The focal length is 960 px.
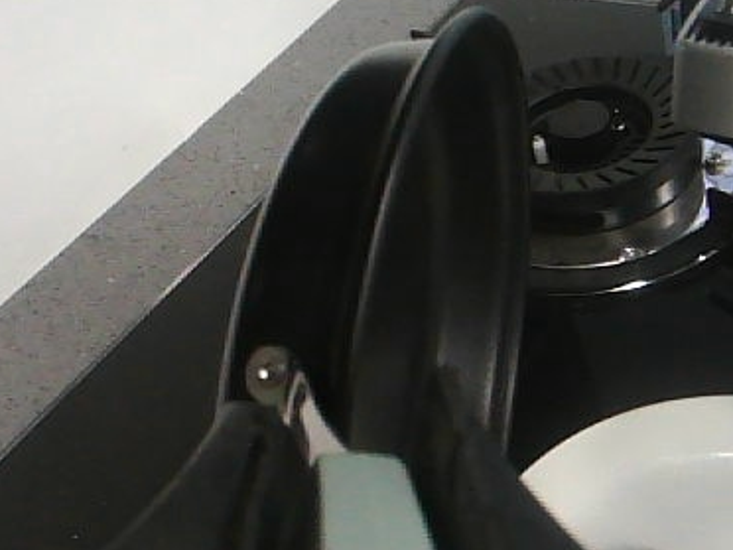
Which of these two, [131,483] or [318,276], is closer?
[318,276]

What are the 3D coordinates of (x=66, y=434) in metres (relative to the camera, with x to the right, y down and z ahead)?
(-0.150, 0.079, 0.484)

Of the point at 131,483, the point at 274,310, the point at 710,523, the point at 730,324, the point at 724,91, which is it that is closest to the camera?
the point at 274,310

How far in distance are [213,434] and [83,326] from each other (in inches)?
17.91

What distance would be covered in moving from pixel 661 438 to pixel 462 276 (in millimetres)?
117

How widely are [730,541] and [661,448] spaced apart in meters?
0.037

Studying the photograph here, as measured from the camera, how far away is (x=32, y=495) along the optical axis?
0.460 m

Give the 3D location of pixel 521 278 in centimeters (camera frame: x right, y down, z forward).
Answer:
(4.8, 0.1, 29.9)

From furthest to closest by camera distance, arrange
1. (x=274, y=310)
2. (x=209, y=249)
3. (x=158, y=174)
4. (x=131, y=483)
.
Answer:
1. (x=158, y=174)
2. (x=209, y=249)
3. (x=131, y=483)
4. (x=274, y=310)

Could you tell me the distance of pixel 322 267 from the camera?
15.0 centimetres

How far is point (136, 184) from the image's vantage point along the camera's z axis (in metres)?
0.613

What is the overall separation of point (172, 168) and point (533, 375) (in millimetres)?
308

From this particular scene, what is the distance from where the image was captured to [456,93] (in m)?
0.248

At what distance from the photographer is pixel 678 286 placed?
1.421 feet

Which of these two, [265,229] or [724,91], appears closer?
[265,229]

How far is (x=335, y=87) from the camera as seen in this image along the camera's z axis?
167mm

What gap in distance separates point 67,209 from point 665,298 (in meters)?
0.344

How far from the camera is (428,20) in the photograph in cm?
68.1

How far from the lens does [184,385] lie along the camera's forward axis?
48.5 cm

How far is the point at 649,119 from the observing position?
0.482 metres

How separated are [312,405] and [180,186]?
50.7cm

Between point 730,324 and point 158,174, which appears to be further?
point 158,174

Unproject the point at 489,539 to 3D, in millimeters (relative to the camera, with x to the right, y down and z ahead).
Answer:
(11, 24, 87)
